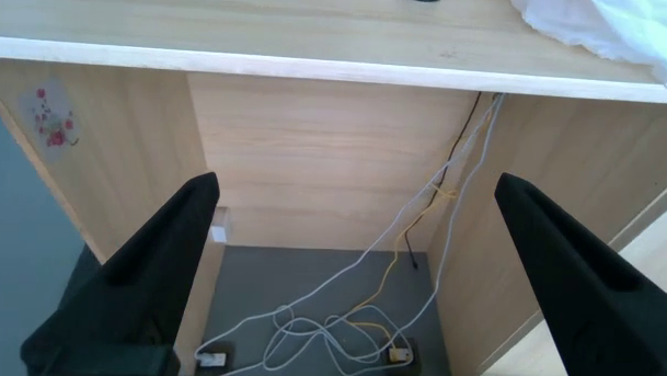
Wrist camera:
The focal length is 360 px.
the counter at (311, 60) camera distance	325 mm.
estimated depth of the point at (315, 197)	1171 mm.
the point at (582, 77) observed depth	345 mm.
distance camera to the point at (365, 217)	1241 mm.
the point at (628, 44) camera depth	353 mm.
